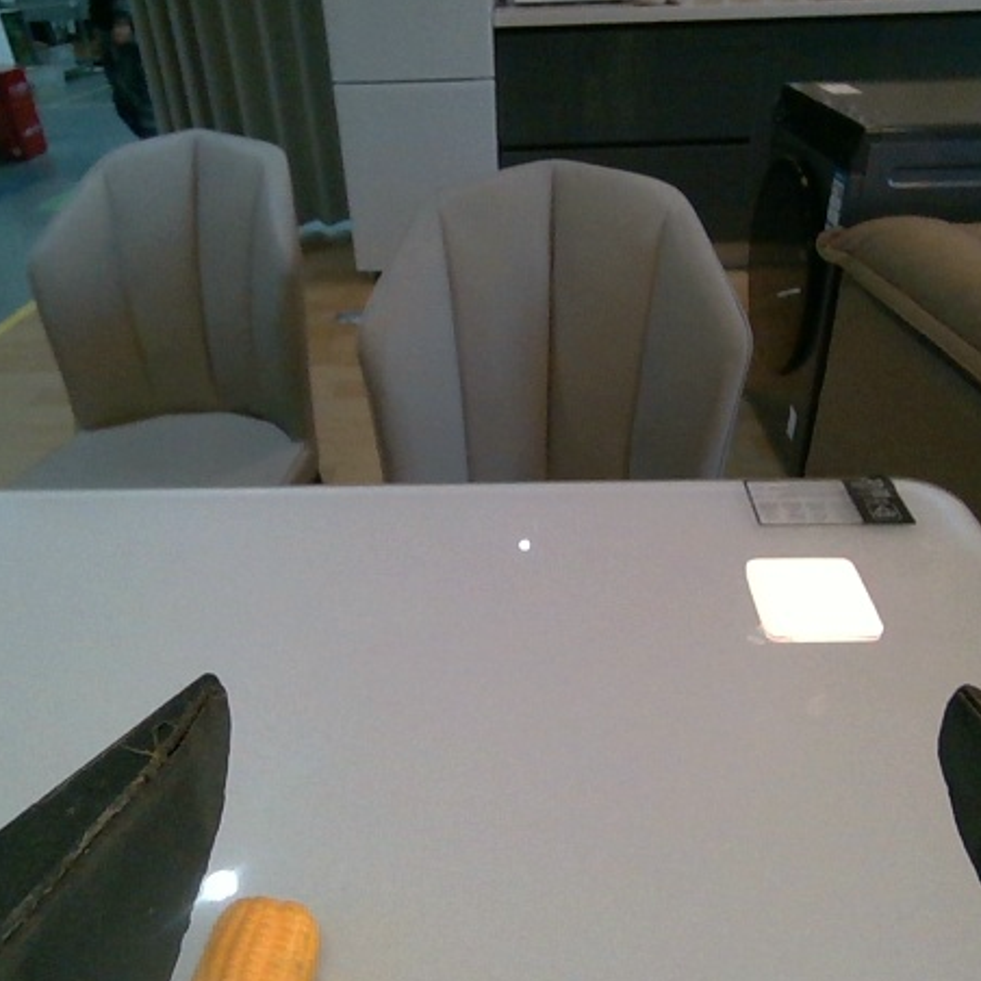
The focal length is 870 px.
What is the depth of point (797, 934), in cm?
45.0
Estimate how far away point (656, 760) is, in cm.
55.5
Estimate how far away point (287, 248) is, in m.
1.236
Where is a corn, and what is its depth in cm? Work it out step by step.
Location: (255, 975)
Opposite edges: (202, 959), (313, 977)
Span in pixels = sqrt((313 - 202)**2 + (977 - 959)**2) = 112 px
Actual span ~ 5.1 cm
Distance from the camera = focal length * actual span / span in pixels = 870 * 5.1 / 112 = 39.6 cm
